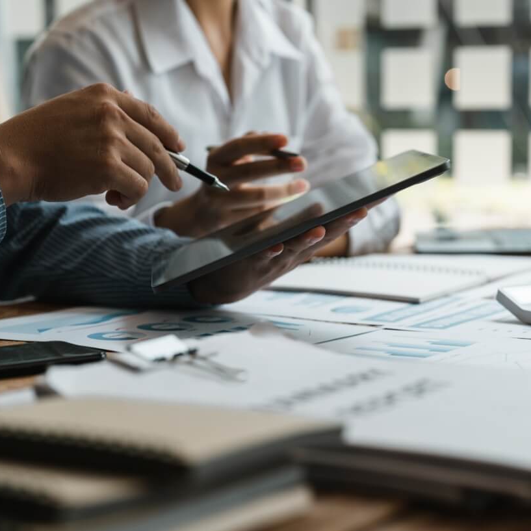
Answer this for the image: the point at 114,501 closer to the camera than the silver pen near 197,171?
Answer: Yes
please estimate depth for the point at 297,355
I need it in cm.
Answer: 74.2 centimeters
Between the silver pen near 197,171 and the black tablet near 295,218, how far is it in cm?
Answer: 12.5 centimeters
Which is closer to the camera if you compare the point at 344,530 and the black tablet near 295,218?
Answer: The point at 344,530
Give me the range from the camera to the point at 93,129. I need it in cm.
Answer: 92.7 centimeters
